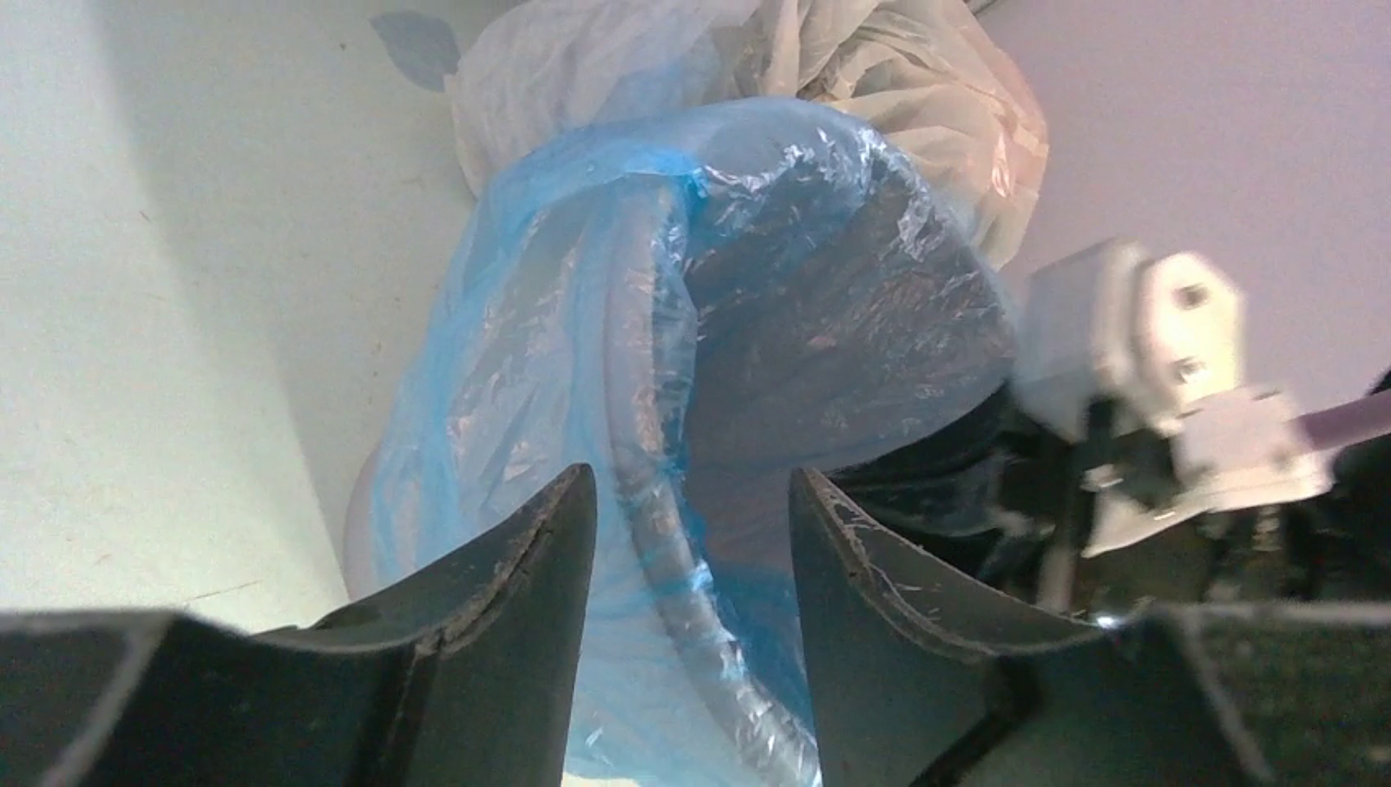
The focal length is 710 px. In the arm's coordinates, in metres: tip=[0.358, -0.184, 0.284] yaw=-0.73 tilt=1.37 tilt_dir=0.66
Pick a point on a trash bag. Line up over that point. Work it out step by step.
Trash bag: at (722, 320)
Going straight down, the gripper lands at: (671, 487)
Offset right in the image ≈ 0.087 m
Offset up in the image ≈ 0.106 m
Image right, in the arm's axes = (cos(yaw), sin(yaw)) = (cos(-0.73), sin(-0.73)) = (0.745, -0.667)
Image up, in the arm's axes = (-sin(yaw), cos(yaw)) = (0.667, 0.745)
Move = offset right × image right + offset up × image up = 0.087 × (0.745, -0.667) + 0.106 × (0.667, 0.745) = (0.136, 0.021) m
Target = tip + move = (0.358, -0.184) + (0.136, 0.021) = (0.494, -0.163) m
Length of the move = √(0.136² + 0.021²) = 0.138 m
Already lined up (within 0.02 m)? 0.138 ≥ 0.02, so no
